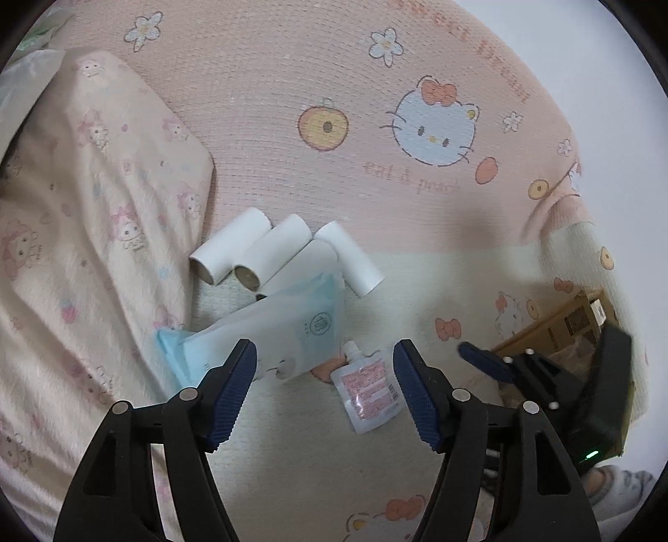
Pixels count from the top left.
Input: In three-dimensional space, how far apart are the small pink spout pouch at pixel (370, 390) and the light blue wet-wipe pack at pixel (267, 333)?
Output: 132 millimetres
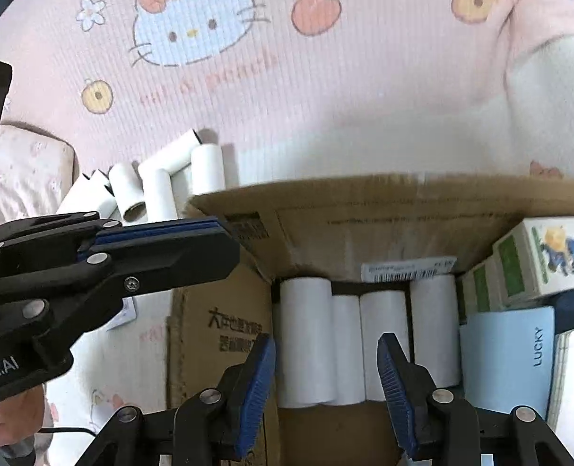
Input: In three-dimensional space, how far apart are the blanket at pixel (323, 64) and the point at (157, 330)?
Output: 394 millimetres
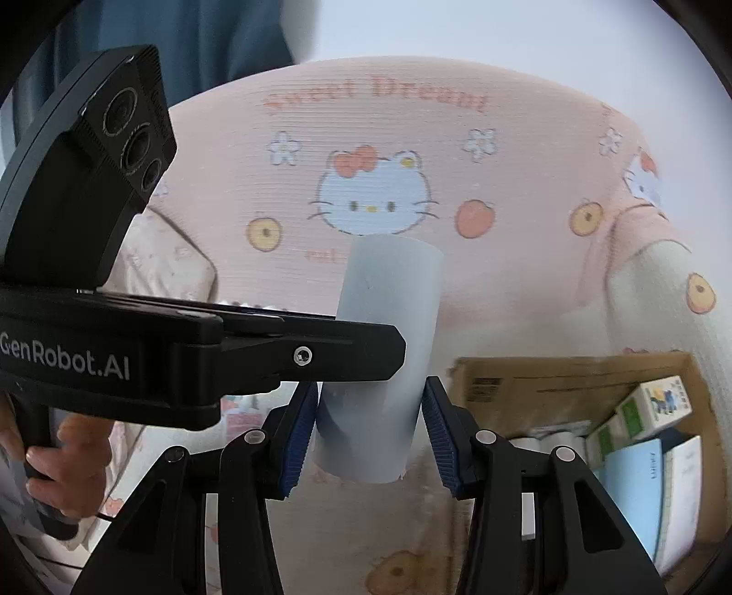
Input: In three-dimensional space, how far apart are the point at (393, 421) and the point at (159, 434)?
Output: 254 millimetres
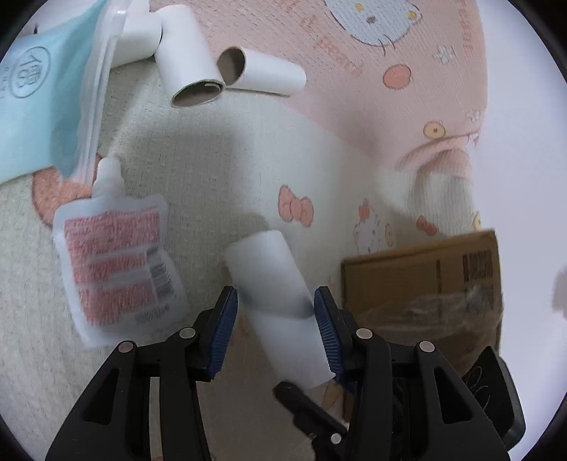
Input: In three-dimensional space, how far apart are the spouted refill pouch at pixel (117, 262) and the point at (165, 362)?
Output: 56 millimetres
